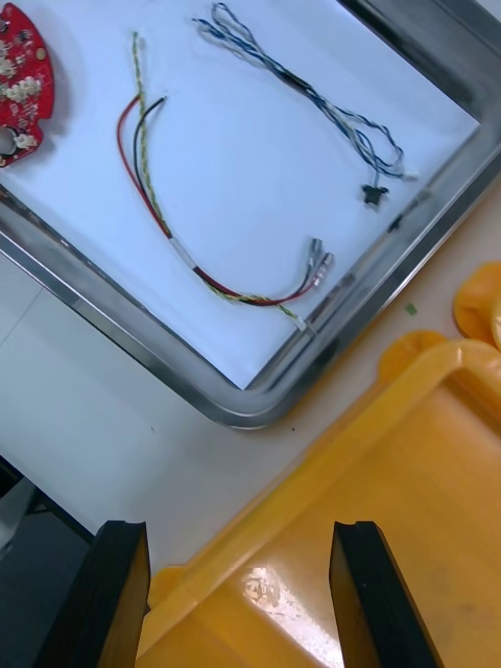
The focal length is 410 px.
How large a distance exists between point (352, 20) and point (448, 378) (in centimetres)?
22.1

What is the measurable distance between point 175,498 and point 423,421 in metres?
0.18

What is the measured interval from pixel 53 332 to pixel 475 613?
1.185 feet

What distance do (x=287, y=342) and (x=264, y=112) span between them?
0.465 ft

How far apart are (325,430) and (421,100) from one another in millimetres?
211

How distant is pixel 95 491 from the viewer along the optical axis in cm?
31.2

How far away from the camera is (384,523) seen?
286mm

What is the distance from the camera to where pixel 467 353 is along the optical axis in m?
0.20

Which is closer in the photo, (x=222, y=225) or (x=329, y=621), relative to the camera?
(x=222, y=225)

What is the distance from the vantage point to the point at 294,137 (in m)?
0.25

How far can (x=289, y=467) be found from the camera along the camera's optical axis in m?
0.29

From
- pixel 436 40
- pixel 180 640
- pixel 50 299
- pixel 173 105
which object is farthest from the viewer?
pixel 180 640

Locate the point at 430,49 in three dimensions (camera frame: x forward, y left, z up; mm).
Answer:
(223, -104, 156)

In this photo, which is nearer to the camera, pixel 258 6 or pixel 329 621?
pixel 258 6

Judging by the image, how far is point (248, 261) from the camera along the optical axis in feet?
0.86

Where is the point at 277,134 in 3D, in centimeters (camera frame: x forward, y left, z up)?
(24.7, -2.1, 12.0)

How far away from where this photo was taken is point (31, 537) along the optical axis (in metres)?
0.33

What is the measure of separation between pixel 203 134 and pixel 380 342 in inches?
6.78

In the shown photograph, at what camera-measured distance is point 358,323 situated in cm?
23.6

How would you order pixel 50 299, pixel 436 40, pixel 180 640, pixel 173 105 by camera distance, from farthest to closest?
pixel 180 640 → pixel 50 299 → pixel 173 105 → pixel 436 40

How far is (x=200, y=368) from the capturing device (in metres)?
0.27

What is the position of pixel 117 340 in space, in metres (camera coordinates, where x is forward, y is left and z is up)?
(0.252, 0.076, -0.004)
